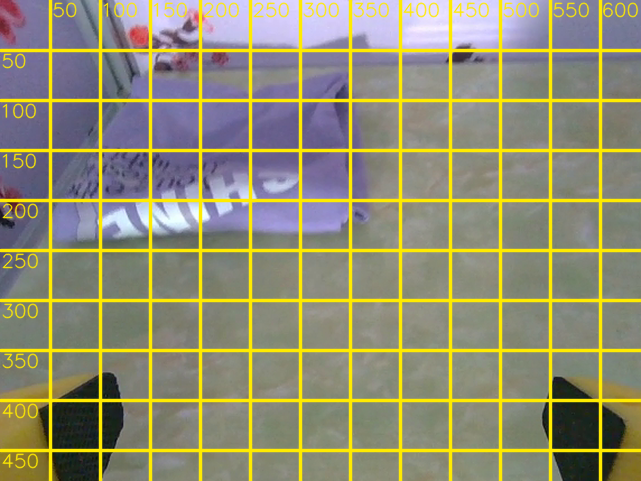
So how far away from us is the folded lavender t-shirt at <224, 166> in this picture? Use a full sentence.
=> Relative to the camera, the folded lavender t-shirt at <224, 166> sits at a depth of 32.5 centimeters.
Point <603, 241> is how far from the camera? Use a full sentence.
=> Point <603, 241> appears at a camera distance of 29.5 centimeters.
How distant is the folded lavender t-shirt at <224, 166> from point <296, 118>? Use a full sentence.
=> The distance of point <296, 118> from the folded lavender t-shirt at <224, 166> is about 8.7 centimeters.
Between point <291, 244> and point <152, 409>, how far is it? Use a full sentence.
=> The straight-line distance between point <152, 409> and point <291, 244> is 13.4 centimeters.
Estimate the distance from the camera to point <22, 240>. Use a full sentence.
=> The distance between the camera and point <22, 240> comes out to 37.8 centimeters.
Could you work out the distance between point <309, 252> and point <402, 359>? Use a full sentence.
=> Taking depth into account, point <309, 252> and point <402, 359> are 9.7 centimeters apart.
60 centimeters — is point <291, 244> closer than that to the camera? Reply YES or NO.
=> YES
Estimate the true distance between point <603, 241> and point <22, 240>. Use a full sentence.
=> As the crow flies, point <603, 241> to point <22, 240> is 45.6 centimeters.
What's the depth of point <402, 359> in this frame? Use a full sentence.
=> Along the camera's viewing axis, point <402, 359> is 24.8 centimeters out.
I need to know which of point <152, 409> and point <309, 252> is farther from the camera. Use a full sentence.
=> Seen from the camera, of point <152, 409> and point <309, 252> the further one is point <309, 252>.
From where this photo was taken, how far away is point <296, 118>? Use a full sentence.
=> The estimated depth of point <296, 118> from the camera is 37.6 centimeters.
